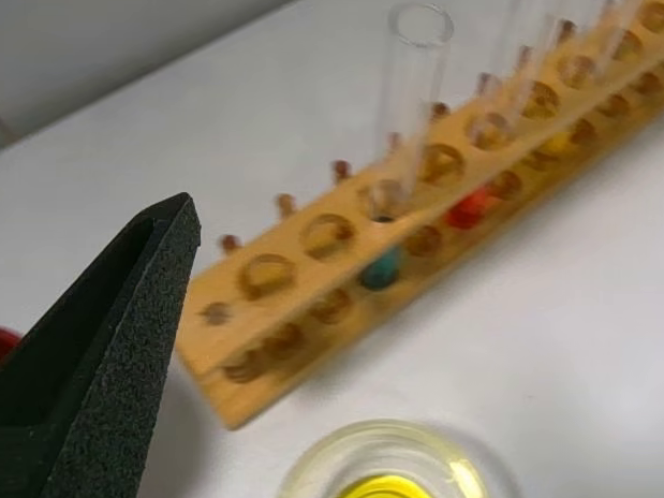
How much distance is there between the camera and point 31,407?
0.082 m

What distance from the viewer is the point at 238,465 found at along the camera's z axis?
0.335 meters

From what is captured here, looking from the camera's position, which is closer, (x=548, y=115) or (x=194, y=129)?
(x=548, y=115)

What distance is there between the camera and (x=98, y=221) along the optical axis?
0.403 m

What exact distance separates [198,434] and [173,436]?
0.012 m

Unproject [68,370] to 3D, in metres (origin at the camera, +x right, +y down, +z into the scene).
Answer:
(-0.031, 0.014, 0.086)

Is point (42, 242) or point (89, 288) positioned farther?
point (42, 242)

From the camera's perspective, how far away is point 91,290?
0.097m

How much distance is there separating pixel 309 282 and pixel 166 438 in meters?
0.123

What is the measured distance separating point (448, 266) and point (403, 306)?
32 millimetres

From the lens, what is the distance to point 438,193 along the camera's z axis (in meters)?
0.297

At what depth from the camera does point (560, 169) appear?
0.386m

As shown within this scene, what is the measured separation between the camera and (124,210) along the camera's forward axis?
1.333 feet

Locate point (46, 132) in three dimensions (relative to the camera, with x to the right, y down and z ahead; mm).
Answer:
(-169, -70, 435)

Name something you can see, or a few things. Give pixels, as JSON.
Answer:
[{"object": "rack", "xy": [465, 203]}]

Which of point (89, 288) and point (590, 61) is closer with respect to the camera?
point (89, 288)

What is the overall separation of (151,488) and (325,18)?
310 millimetres

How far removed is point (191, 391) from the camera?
0.354 meters
